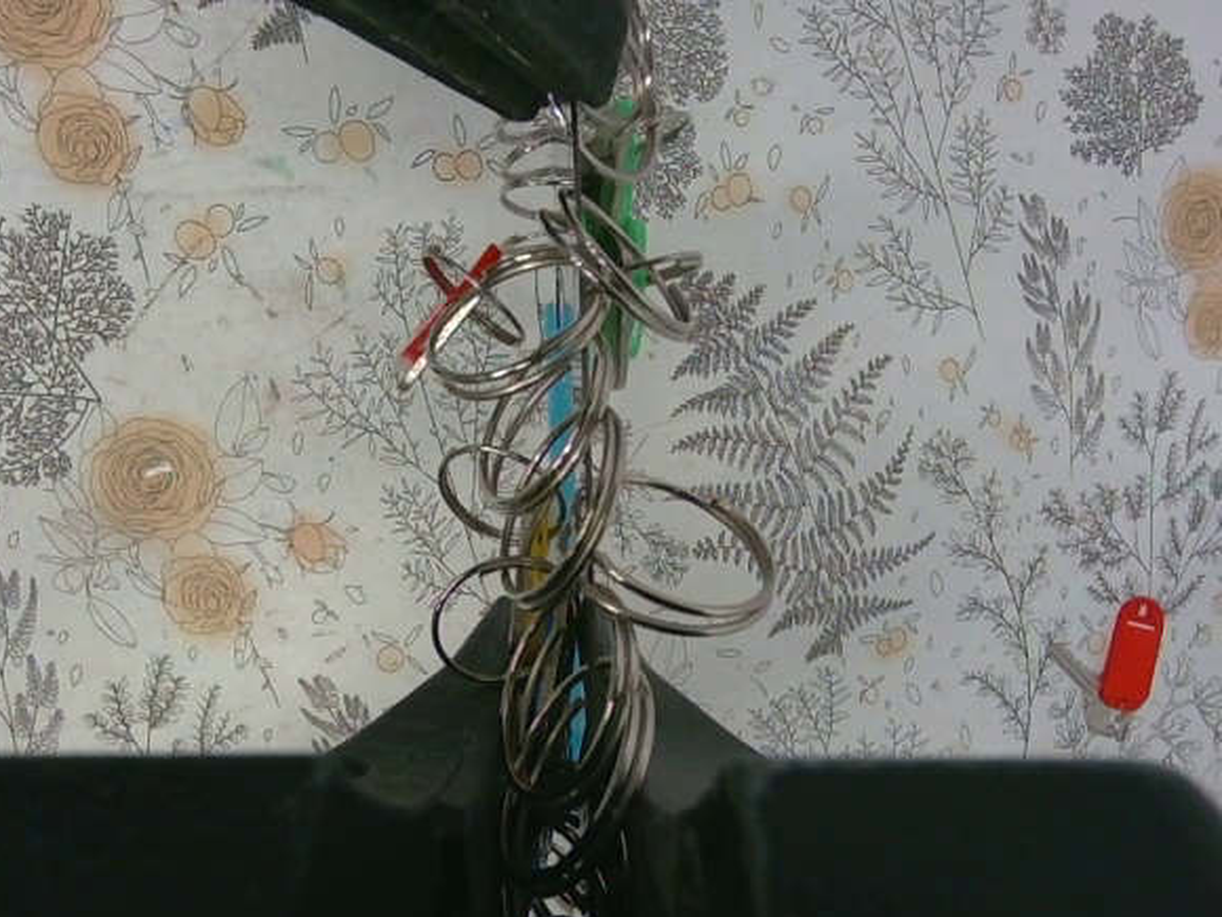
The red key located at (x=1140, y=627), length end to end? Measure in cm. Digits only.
4.8
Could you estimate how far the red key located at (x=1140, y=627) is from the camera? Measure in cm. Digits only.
34.5
